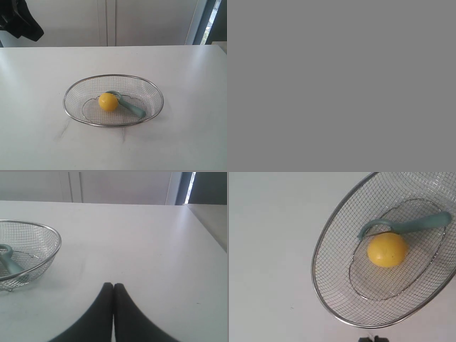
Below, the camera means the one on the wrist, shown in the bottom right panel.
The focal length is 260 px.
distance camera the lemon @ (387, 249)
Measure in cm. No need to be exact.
It's about 40 cm away.
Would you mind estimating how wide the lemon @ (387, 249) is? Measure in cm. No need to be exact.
Around 6 cm, I'd say.
